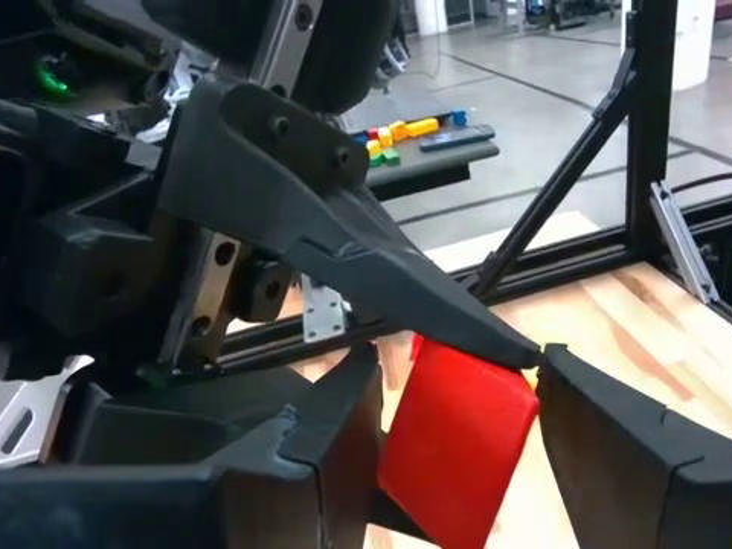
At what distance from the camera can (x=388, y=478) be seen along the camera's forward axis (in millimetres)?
94

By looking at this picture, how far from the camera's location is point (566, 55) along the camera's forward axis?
4673mm

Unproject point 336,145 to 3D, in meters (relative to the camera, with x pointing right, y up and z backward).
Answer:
(-0.007, 0.033, -0.128)

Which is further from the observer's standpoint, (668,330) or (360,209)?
(668,330)

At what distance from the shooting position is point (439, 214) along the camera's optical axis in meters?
2.831

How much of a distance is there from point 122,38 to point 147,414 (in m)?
0.144

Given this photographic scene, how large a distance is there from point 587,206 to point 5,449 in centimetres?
242.9

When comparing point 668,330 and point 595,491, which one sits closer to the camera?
point 595,491

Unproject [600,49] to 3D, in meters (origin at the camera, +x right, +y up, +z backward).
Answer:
(2.285, 2.200, -4.605)

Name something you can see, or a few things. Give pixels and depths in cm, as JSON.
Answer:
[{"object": "red block", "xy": [458, 427], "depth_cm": 8.4}]

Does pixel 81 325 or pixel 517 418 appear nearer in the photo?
pixel 517 418

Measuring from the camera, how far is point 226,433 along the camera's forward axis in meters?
0.109

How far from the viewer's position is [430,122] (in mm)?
1165

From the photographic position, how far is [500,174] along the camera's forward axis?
3.025 metres

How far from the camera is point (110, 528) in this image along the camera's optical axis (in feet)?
0.128

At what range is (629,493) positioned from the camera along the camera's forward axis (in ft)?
0.208

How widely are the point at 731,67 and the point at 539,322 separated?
4814mm

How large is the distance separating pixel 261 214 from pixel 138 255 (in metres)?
0.036
